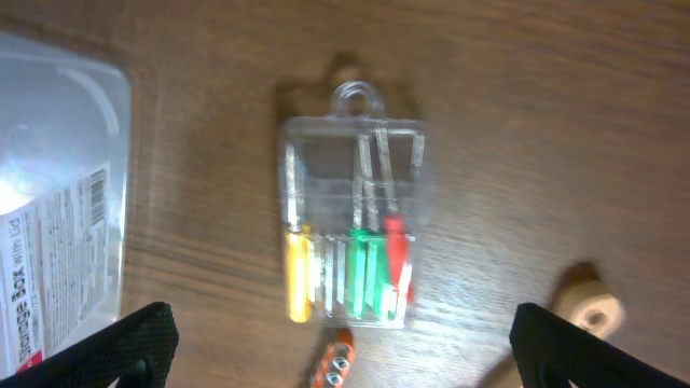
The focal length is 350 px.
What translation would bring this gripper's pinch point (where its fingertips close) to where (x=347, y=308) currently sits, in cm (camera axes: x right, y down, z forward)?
(0.4, 3.6, 11.9)

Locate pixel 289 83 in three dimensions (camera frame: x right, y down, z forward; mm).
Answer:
(-26, -54, 172)

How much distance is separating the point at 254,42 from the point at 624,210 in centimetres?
21.2

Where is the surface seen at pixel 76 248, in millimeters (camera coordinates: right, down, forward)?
(-115, 24, 150)

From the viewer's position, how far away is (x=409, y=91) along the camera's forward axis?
171 mm

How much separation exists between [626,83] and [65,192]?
254mm

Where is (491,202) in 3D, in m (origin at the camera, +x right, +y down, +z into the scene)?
(0.081, 0.005, 0.189)

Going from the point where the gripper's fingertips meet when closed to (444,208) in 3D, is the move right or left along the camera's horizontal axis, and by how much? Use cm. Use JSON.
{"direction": "right", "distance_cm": 5.6}

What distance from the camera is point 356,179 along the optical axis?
0.187 m

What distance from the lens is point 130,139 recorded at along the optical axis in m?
0.185

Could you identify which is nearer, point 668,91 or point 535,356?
point 535,356

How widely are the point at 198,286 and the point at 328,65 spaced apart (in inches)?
5.96

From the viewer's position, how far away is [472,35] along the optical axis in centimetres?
16.2

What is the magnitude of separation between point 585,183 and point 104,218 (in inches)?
9.72

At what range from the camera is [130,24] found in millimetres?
166

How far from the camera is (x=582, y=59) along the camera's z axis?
0.163 meters

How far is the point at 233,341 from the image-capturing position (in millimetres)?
228

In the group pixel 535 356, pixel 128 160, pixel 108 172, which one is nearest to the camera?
pixel 535 356

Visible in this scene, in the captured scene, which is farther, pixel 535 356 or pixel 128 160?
pixel 128 160

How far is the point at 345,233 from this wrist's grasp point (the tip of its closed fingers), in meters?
0.103

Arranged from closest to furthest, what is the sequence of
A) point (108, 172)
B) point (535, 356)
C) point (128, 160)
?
point (535, 356), point (108, 172), point (128, 160)

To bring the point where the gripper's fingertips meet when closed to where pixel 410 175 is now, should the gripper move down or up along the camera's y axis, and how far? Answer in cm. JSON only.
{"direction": "up", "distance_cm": 4.4}

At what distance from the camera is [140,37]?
0.550 feet

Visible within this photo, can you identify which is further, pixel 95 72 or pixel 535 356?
pixel 95 72

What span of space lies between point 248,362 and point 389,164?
163 millimetres

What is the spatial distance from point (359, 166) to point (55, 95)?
6.35 inches

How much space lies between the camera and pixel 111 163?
189 mm
